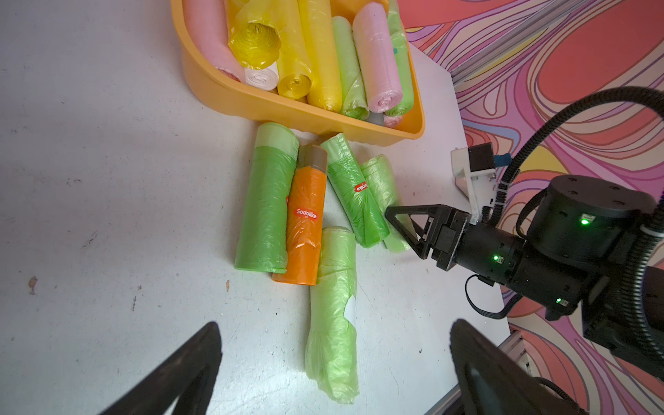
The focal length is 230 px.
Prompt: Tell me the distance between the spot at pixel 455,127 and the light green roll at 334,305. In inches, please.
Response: They're about 23.8 inches apart.

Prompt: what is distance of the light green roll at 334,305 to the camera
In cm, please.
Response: 23.7 centimetres or so.

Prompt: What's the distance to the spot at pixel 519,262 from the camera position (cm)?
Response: I'd say 25.0 centimetres.

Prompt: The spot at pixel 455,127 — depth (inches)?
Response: Maybe 25.3 inches.

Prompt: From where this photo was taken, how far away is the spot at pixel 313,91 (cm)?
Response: The camera is 30.1 centimetres from the spot at pixel 313,91.

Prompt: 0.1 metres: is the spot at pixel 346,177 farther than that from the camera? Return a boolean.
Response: True

